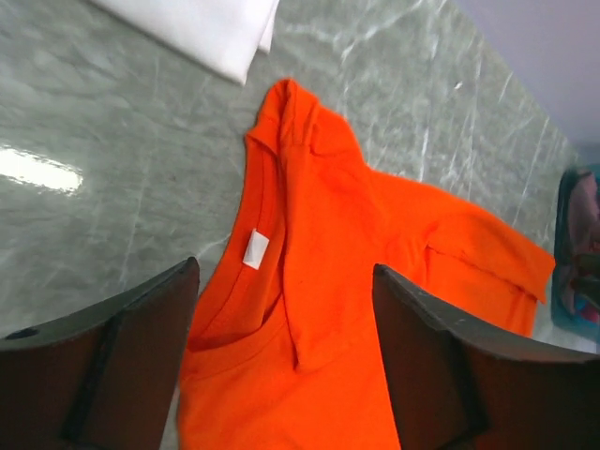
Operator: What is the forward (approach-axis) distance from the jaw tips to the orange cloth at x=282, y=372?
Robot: 21 mm
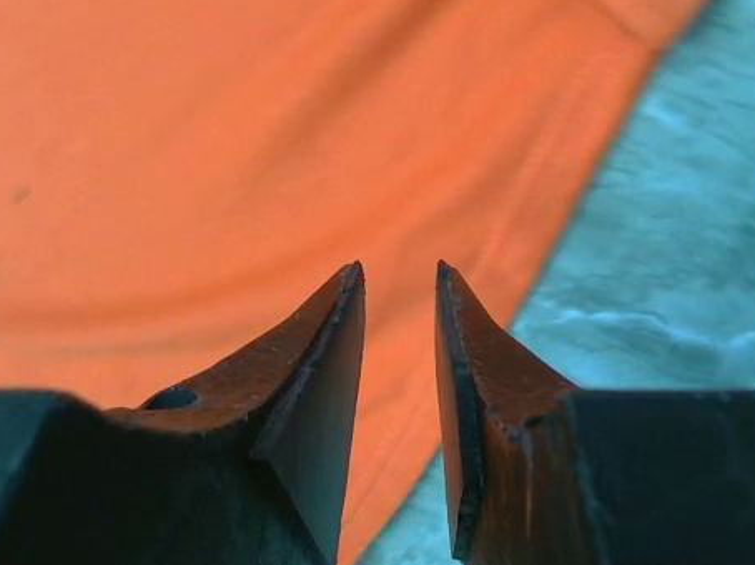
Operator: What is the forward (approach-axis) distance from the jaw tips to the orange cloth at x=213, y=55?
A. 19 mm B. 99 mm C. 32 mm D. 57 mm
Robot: B
